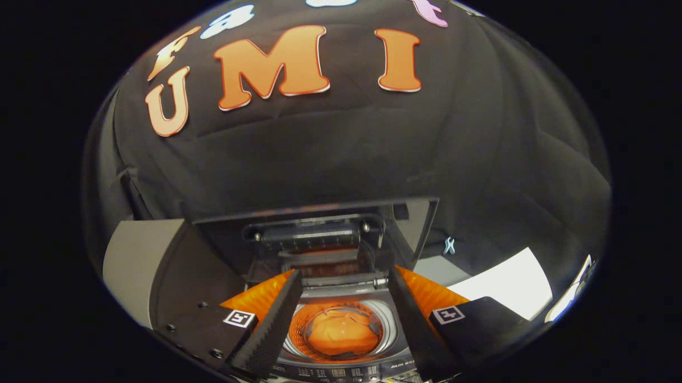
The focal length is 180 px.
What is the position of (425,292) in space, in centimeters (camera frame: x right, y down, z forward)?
(5.5, 7.4, 9.3)

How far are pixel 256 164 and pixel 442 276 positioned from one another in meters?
1.159

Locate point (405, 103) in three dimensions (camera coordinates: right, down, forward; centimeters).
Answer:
(22.1, -35.9, 54.9)

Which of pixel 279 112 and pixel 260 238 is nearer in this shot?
pixel 260 238

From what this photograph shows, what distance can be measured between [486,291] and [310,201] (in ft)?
2.307

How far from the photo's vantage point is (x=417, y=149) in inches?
25.87

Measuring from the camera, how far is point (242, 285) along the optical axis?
326 mm

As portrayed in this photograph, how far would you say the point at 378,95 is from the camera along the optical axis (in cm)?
52.8

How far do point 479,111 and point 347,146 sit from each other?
2.060ft

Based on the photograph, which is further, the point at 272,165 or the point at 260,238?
the point at 272,165

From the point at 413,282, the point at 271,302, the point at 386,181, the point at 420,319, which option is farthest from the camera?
the point at 386,181

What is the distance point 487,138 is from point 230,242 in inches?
40.70

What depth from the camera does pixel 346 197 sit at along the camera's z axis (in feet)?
2.447

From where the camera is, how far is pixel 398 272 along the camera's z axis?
0.428 feet

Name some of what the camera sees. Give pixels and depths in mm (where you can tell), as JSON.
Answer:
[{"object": "small top-loading washing machine", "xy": [340, 373]}, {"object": "white sheet", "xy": [508, 288]}, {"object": "glass lid", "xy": [317, 238]}, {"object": "small clip", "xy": [449, 246], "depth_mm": 971}, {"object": "bundled orange cloth", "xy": [340, 333]}]

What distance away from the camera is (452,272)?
87.1 cm

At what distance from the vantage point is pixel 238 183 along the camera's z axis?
0.660 metres

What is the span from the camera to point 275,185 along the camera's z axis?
26.68 inches
